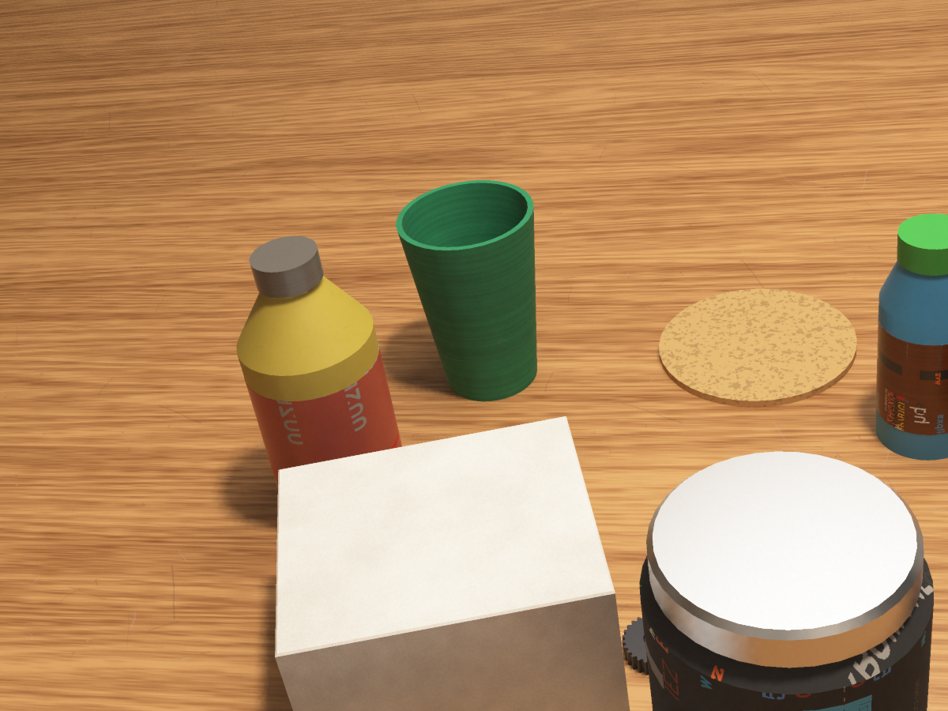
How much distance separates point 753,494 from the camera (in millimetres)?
418

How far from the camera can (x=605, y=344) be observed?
2.424 ft

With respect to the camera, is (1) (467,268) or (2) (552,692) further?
(1) (467,268)

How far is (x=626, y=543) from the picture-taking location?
24.00 inches

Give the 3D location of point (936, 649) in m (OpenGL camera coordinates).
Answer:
(0.183, -0.116, -0.535)

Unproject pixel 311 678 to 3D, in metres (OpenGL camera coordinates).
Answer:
(-0.059, -0.118, -0.495)

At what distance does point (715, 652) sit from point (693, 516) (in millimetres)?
44

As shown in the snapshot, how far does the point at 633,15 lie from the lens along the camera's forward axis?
1115 mm

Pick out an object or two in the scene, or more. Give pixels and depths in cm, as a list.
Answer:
- box [447, 580]: 50.4 cm
- coaster [758, 347]: 70.8 cm

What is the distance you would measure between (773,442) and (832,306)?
4.50 inches

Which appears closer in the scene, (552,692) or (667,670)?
(667,670)

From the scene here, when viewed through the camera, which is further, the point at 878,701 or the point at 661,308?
the point at 661,308

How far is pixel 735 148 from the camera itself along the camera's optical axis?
0.900m

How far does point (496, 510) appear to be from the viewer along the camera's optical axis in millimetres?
532

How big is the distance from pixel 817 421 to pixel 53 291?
0.497m

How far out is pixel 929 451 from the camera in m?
0.621

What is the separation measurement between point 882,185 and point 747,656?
1.710 ft

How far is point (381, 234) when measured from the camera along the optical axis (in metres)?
0.877
